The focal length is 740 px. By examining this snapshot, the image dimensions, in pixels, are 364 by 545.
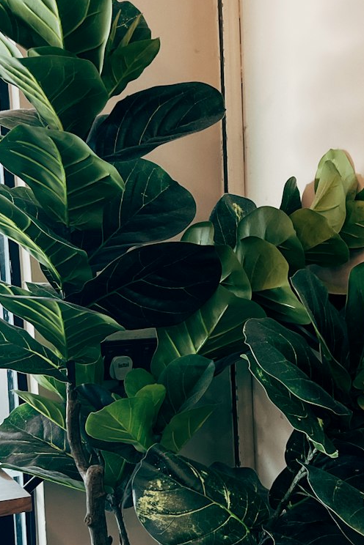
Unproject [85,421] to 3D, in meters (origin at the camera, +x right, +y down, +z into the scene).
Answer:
(-0.15, 0.23, 1.11)

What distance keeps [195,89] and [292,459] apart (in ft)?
1.86

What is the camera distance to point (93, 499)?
1.06 metres

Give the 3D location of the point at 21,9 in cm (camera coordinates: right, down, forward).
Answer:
(-19, -32, 92)

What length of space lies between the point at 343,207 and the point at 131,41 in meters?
0.43

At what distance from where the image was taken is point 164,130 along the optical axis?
1.09 m

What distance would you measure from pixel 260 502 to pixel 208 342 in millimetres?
245

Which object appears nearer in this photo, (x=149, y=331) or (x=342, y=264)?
(x=342, y=264)

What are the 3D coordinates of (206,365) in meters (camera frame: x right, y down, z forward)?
(0.03, 0.13, 1.02)

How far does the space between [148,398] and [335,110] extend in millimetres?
583

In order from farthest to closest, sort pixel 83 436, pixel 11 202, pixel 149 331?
pixel 149 331 > pixel 83 436 > pixel 11 202

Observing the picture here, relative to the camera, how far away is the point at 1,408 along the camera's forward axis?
6.22 ft

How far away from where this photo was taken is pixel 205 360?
3.34 ft

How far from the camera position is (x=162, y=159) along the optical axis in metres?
1.54

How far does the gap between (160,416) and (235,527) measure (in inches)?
8.4

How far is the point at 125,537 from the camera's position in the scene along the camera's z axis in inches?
46.5

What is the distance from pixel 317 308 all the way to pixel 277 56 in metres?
0.66

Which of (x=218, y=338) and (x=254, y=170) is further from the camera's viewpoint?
(x=254, y=170)

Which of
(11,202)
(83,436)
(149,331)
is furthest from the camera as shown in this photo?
(149,331)

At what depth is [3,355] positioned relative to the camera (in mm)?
1075

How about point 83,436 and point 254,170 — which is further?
point 254,170

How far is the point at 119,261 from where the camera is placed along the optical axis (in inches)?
41.1

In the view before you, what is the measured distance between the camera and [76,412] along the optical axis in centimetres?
109
